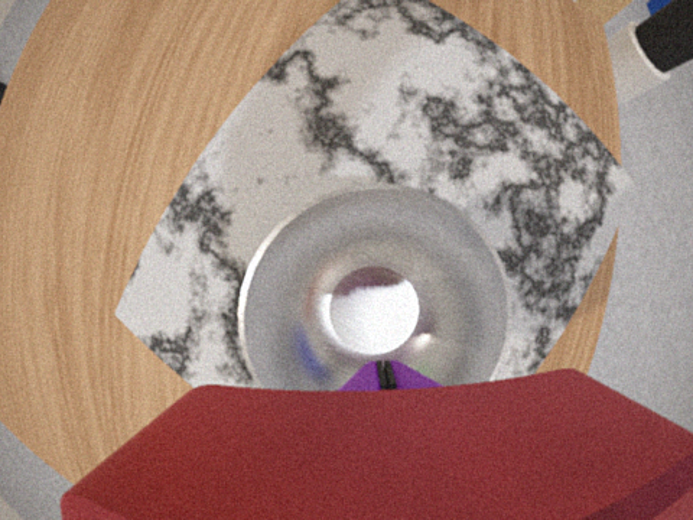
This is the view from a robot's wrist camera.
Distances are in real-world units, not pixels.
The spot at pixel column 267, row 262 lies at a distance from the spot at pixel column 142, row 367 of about 18.1 cm.
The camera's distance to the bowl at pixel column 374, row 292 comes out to 22.0 cm.
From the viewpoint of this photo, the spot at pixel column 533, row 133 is 21.6 cm away.
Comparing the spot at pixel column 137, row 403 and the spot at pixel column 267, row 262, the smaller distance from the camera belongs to the spot at pixel column 267, row 262.
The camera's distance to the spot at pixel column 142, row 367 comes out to 23.0 cm.
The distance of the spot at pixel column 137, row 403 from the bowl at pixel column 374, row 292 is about 25.5 cm.
